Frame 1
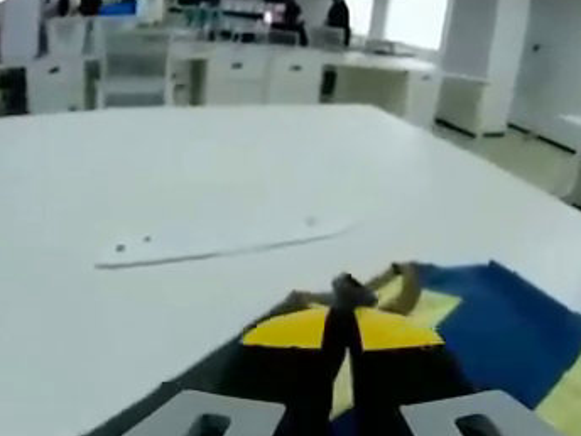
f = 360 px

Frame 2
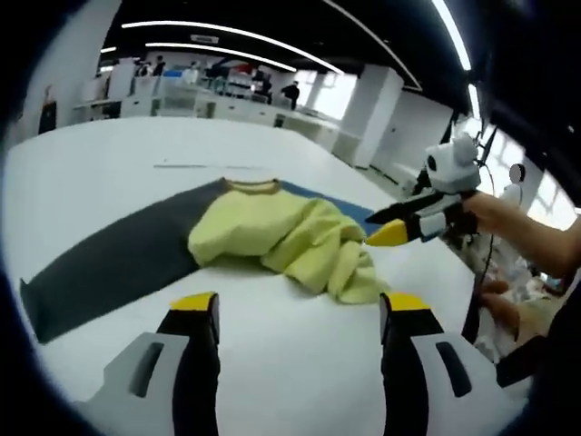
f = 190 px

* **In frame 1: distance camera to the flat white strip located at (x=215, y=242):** 393 mm
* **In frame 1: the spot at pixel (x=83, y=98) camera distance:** 1795 mm
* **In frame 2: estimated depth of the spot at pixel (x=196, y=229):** 224 mm
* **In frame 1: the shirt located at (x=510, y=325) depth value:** 284 mm
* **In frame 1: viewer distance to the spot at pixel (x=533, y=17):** 3488 mm
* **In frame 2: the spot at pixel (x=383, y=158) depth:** 4342 mm
